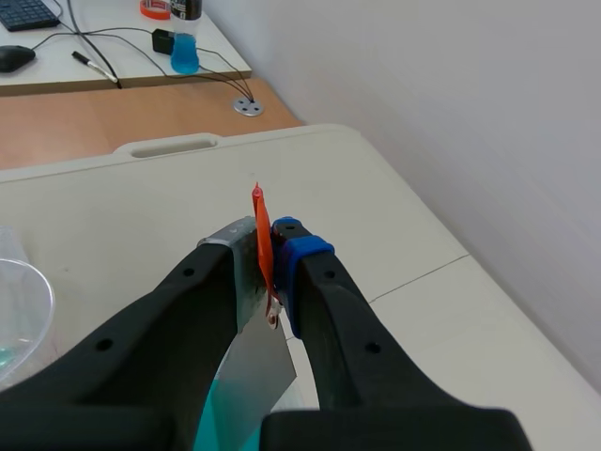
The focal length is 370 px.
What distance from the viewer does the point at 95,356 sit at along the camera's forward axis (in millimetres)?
60

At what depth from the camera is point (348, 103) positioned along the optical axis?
2.473 feet

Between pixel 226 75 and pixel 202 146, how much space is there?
552 mm

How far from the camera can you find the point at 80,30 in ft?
2.93

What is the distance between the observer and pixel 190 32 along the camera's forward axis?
84.8 centimetres

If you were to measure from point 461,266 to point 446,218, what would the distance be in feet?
0.72

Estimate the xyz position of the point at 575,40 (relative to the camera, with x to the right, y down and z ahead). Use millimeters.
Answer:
(313, -212, 422)

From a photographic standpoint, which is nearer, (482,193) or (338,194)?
(338,194)

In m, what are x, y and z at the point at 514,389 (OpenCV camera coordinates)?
(0.200, 0.160, 0.349)

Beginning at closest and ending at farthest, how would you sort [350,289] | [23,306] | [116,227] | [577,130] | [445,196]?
[350,289], [23,306], [116,227], [577,130], [445,196]

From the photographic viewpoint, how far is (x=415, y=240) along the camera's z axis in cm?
44.3

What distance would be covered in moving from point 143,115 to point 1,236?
528 mm

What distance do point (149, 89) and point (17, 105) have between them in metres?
0.26

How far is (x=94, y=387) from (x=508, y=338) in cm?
42.2

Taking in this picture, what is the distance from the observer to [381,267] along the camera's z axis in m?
0.40

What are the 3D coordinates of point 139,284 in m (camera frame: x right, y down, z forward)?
(-0.148, 0.054, 0.324)

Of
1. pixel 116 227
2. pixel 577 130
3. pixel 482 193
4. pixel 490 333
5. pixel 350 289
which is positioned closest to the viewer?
pixel 350 289

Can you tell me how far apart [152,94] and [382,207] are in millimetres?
639

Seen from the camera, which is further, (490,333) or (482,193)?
(482,193)

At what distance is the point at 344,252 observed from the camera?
405mm

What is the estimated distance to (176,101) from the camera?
83.3 centimetres

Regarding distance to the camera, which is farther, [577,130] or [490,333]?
[577,130]

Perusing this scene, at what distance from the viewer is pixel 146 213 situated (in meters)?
0.37
